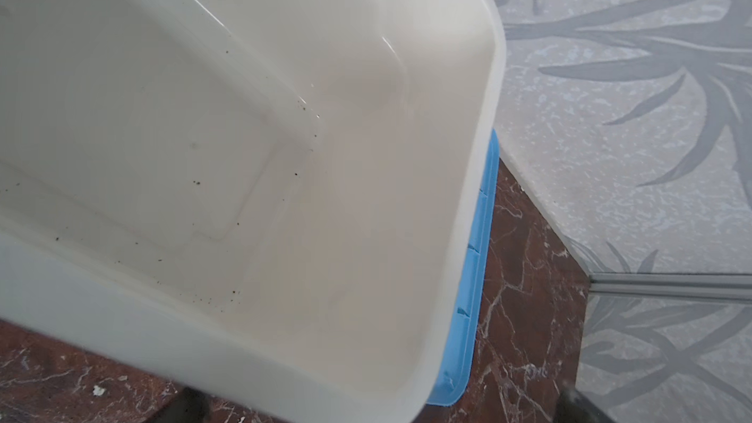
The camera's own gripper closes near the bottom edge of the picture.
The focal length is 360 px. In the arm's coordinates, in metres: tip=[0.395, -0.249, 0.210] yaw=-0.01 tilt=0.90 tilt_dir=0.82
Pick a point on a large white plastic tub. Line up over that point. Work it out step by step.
Large white plastic tub: at (186, 84)
Spot straight below the gripper: (314, 384)
Error right in the image ≈ -0.010 m
Error up in the image ≈ 0.159 m
Image right, in the arm's axes = (cos(yaw), sin(yaw)) = (cos(-0.01), sin(-0.01)) = (1.000, -0.010)
Image up, in the arm's axes = (-sin(yaw), cos(yaw)) = (0.010, 1.000)
Move = error right × image right + error up × image up = -0.010 × (1.000, -0.010) + 0.159 × (0.010, 1.000) = (-0.008, 0.159) m
Target = tip + move = (0.395, -0.249) + (-0.008, 0.159) = (0.387, -0.090) m
Length of the move = √((-0.008)² + 0.159²) = 0.159 m
Lined up to begin with (within 0.02 m)? 0.159 ≥ 0.02, so no
